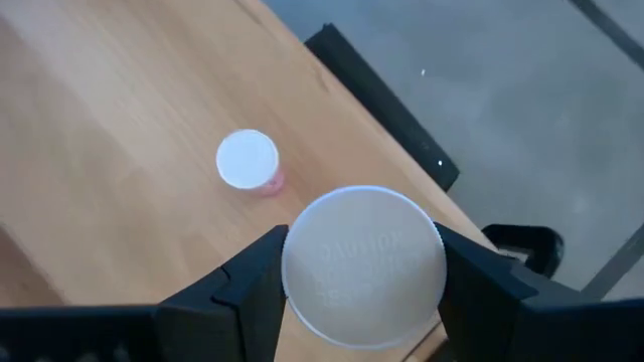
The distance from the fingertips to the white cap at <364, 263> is 2.1 centimetres.
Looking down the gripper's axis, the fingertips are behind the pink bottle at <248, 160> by 3.8 centimetres.
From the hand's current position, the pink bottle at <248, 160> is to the left.
